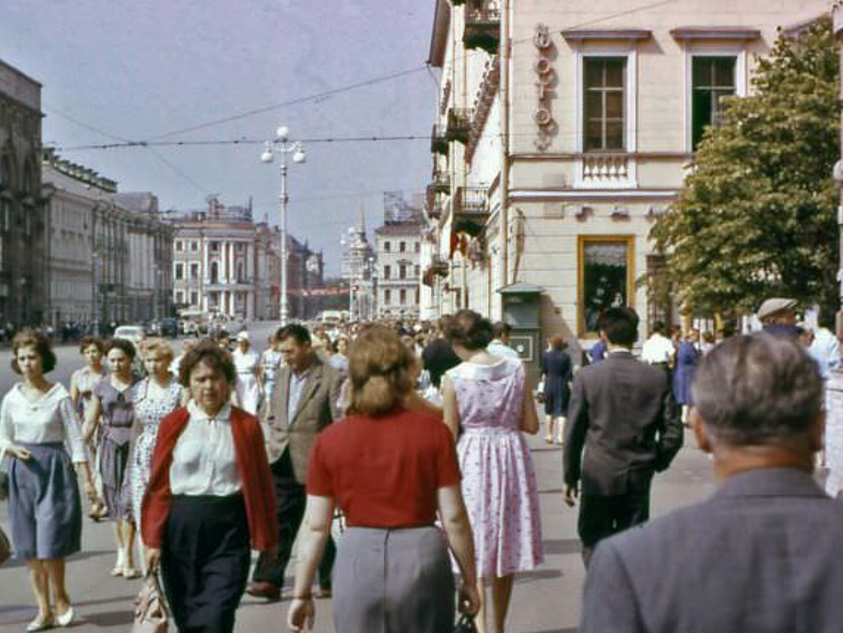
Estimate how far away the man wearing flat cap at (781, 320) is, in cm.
1167.2
